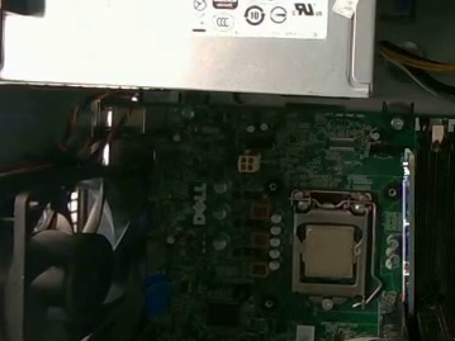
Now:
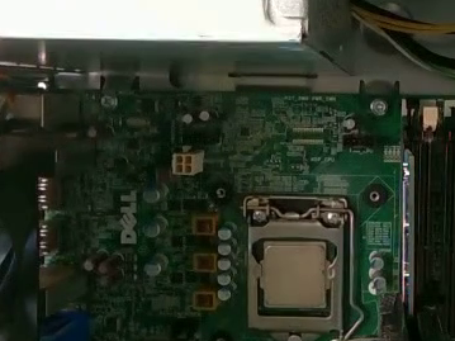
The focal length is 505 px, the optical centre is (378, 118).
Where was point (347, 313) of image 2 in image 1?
[369, 282]
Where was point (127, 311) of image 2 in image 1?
[196, 277]
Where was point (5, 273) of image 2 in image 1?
[124, 242]
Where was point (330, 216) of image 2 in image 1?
[357, 206]
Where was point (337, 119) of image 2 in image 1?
[365, 132]
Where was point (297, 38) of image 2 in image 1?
[365, 95]
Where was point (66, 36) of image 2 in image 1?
[227, 89]
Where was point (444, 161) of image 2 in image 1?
[447, 167]
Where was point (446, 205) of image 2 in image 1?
[448, 201]
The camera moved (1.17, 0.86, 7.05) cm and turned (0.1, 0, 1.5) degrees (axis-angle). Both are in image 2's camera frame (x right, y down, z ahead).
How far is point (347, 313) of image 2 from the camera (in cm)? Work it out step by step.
Same point in image 1: (369, 282)
Lens distortion: small
With the camera's turn undone = (369, 282) rotated by (-0.1, 0, -1.5) degrees = (373, 283)
Disparity in y = 283 - 313 = -30 px
Pixels from centre = 283 - 118 = 165 px
Depth = (focal length · move down - pixels from centre · move ahead) / disparity = (505 · 0.86 - 165 · 7.05) / (-30) = (434.3 - 1163.25) / (-30) = -728.95 / (-30) = 24.3 cm
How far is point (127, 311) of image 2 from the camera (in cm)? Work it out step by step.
Same point in image 1: (196, 277)
Lens distortion: small
With the camera's turn undone = (196, 277) rotated by (-0.1, 0, -1.5) degrees = (200, 283)
Disparity in x = 200 - 127 = 73 px
Pixels from centre = 200 - 378 = -178 px
Depth = (focal length · move right - pixels from centre · move ahead) / disparity = (505 · 1.17 - (-178) · 7.05) / 73 = (590.85 - (-1254.9)) / 73 = 1845.75 / 73 = 25.3 cm
